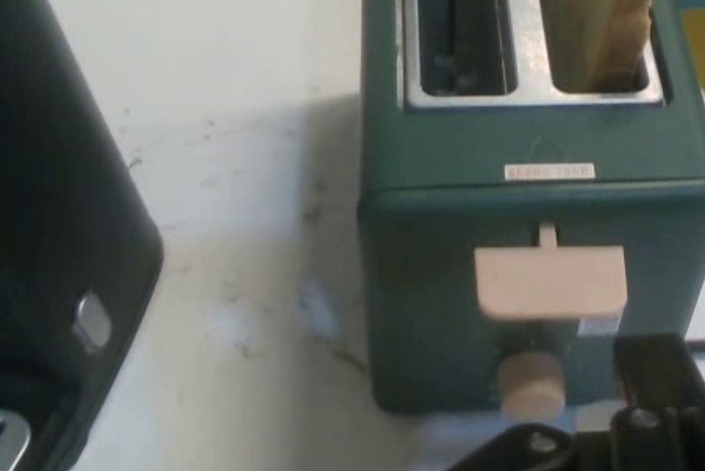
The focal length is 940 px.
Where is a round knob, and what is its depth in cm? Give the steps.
Pixel: (530, 376)
Edges: (499, 385), (563, 385)
Size in the image = 563 - 499 = 64 px
True size: about 2.7 cm
Depth = focal length * true size / size in the image = 940 * 2.7 / 64 = 39.7 cm
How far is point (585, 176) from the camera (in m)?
0.32
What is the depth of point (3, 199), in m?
0.34
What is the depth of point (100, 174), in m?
0.41
